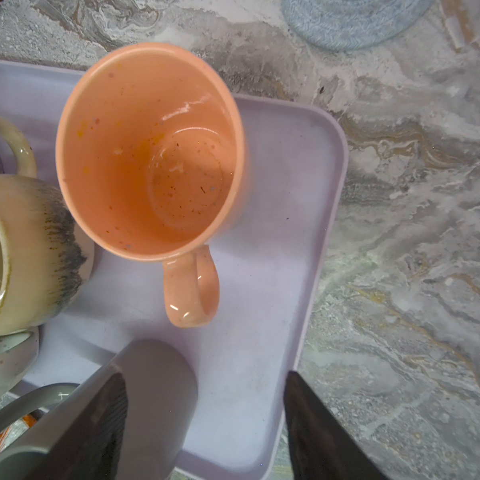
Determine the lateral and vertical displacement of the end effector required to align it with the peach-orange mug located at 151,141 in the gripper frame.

Move the gripper 37 mm left and 58 mm up.

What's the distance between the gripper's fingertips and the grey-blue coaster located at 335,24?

It's 222 mm.

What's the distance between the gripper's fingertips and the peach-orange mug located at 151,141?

It's 156 mm.

